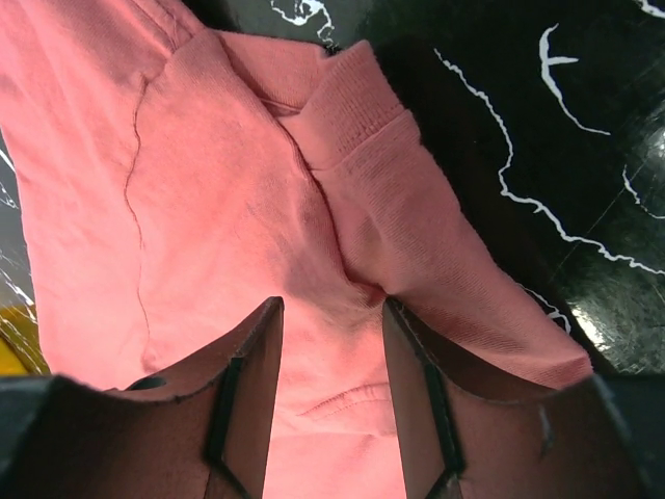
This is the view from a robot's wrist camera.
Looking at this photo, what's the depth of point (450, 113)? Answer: 10.9 cm
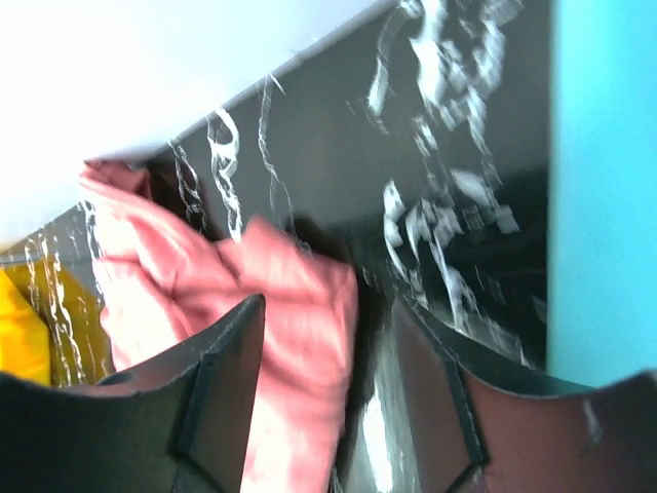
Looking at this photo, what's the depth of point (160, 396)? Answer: 6.1 cm
